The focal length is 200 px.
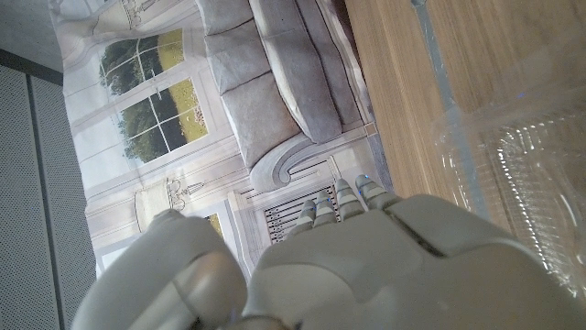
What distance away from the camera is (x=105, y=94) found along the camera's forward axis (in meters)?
0.596

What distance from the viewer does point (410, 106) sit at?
304mm

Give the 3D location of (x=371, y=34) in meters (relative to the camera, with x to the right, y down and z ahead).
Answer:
(0.153, -0.236, 0.381)

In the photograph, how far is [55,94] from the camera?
47.83 inches

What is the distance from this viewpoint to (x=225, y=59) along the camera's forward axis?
0.538 m

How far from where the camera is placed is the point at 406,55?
0.928 feet

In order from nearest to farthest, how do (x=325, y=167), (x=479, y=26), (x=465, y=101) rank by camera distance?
(x=479, y=26) → (x=465, y=101) → (x=325, y=167)

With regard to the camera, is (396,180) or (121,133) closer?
(396,180)

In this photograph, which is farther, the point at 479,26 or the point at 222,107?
the point at 222,107

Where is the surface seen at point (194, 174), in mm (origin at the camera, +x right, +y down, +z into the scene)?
(-261, 8, 558)

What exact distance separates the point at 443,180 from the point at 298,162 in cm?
31.1

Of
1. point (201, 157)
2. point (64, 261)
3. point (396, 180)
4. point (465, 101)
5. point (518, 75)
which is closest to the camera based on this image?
point (518, 75)

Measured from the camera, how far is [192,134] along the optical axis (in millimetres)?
555

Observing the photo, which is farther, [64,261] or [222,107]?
[64,261]

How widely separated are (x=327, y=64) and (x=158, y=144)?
49.8 cm

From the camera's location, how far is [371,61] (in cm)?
42.1

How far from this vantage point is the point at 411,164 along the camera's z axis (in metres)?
0.347

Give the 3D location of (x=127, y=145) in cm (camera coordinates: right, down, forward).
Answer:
(-46.3, -6.9, 58.2)

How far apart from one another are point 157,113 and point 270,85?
324 mm

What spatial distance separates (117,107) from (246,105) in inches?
15.13

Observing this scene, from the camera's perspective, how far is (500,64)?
154 mm

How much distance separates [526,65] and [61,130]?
1850mm

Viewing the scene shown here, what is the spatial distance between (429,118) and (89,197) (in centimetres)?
84.7
